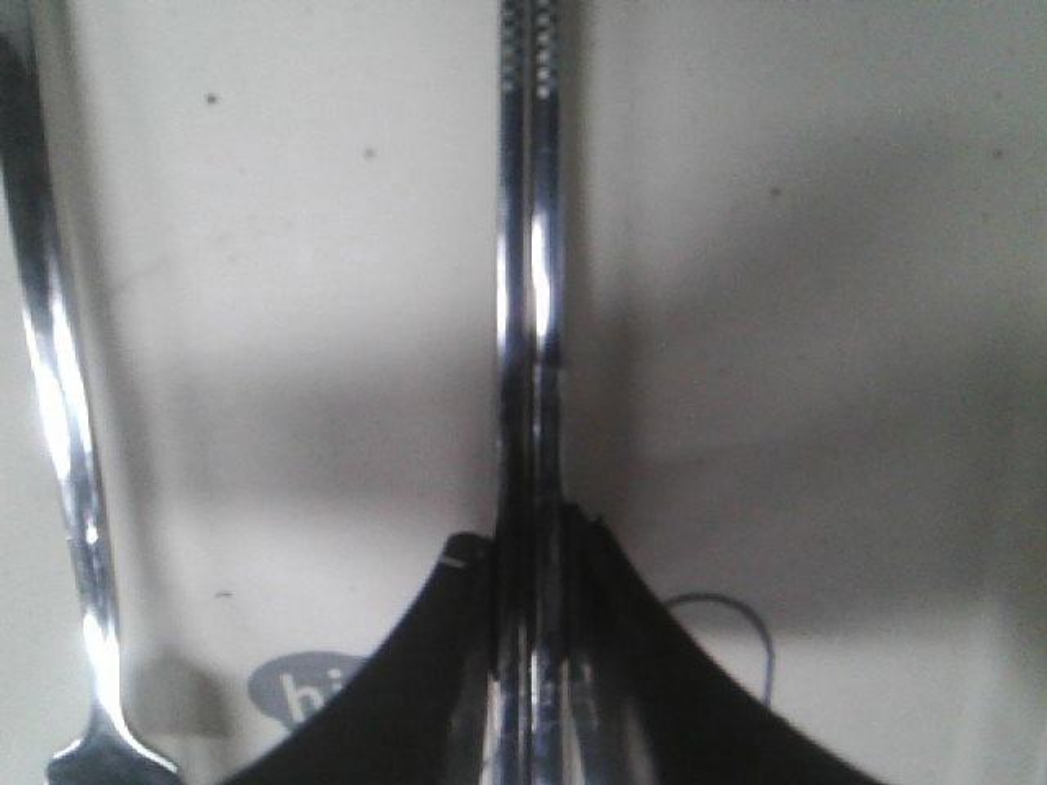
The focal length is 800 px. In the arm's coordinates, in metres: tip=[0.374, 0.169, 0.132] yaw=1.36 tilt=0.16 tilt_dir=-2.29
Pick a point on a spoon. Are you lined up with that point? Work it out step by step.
Spoon: pixel (107, 756)
Going straight down, the gripper lands at: (542, 580)
Error right in the image ≈ -0.070 m
Error up in the image ≈ -0.031 m
Image right, in the arm's axes = (cos(yaw), sin(yaw)) = (cos(1.36), sin(1.36)) = (0.209, 0.978)
Image up, in the arm's axes = (-sin(yaw), cos(yaw)) = (-0.978, 0.209)
Move = error right · image right + error up · image up = -0.070 · (0.209, 0.978) + (-0.031) · (-0.978, 0.209) = (0.016, -0.075) m
Goal = tip + move = (0.374, 0.169) + (0.016, -0.075) = (0.390, 0.094) m
Length of the move = √(0.016² + (-0.075)²) = 0.077 m
Lined up (within 0.02 m)? 0.077 ≥ 0.02, so no
